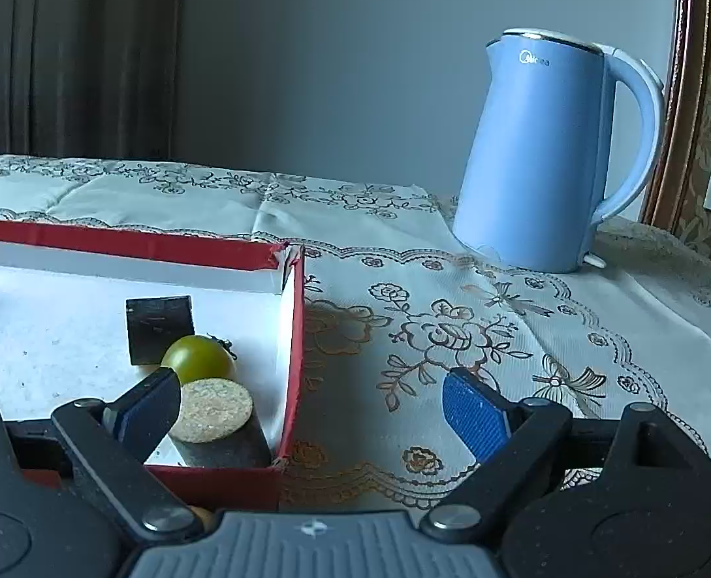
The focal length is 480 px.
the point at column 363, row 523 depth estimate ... 5.9 cm
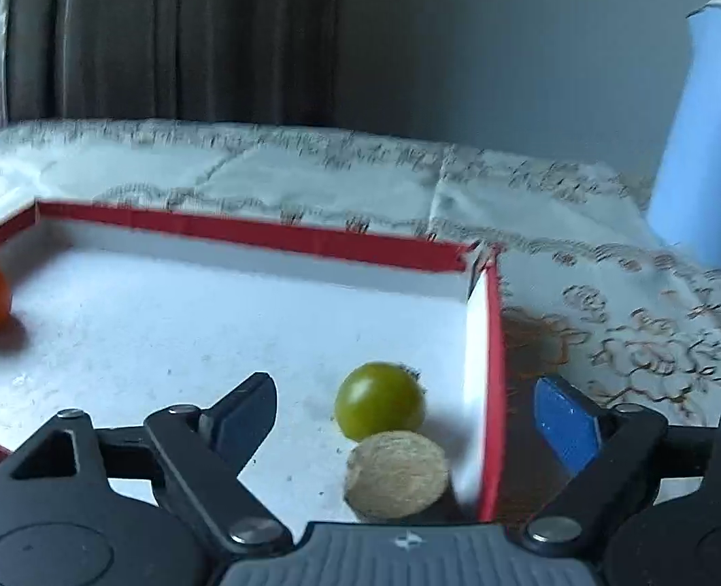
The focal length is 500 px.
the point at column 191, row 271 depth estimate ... 30.1 cm
